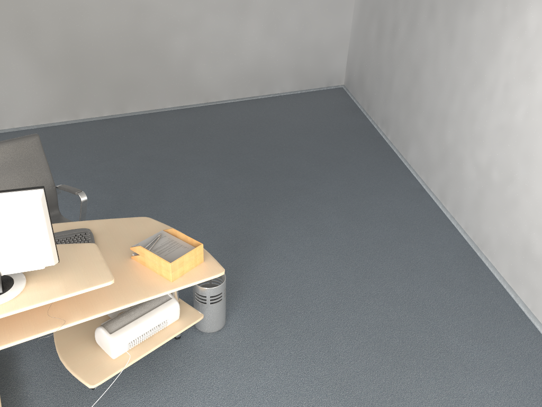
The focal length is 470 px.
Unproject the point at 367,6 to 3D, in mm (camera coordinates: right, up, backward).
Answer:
(1447, 2946, -7034)

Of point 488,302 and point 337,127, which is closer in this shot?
point 488,302

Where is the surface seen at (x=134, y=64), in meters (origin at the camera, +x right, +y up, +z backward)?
(-1.81, 1.85, -6.25)

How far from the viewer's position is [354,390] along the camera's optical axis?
2.71 m

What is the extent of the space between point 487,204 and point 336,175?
1708 mm

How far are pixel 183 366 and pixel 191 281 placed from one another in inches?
29.3

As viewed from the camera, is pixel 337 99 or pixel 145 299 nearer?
pixel 145 299

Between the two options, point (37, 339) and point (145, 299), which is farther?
point (37, 339)

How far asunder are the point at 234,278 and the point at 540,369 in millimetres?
2099

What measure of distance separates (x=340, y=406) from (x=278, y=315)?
2.56 feet

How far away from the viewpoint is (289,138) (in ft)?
19.9

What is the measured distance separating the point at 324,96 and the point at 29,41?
4359 millimetres

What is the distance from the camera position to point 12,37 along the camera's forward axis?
211 inches

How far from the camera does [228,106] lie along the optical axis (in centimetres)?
705

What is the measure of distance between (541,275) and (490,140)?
1176 millimetres

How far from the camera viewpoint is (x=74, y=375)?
2.36 m

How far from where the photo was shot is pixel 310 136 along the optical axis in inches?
243

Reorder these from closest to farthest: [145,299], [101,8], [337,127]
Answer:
[145,299]
[101,8]
[337,127]

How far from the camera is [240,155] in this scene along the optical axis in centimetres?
551

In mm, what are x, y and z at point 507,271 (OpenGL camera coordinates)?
(1822, -524, -3619)

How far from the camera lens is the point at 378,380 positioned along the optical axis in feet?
9.10

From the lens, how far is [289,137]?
6.09m

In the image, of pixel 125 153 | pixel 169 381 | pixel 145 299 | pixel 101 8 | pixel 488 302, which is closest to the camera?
pixel 145 299
